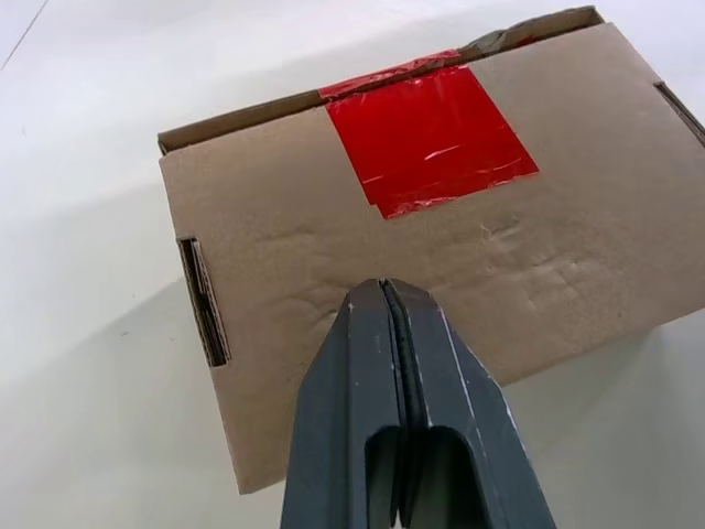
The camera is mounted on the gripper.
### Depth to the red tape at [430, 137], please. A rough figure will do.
approx. 120 mm

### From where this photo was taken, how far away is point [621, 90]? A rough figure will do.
approx. 123 mm

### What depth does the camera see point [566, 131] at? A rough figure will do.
approx. 119 mm

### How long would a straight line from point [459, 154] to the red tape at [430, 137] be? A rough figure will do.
approx. 10 mm

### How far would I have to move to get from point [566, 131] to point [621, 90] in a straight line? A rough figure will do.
approx. 23 mm

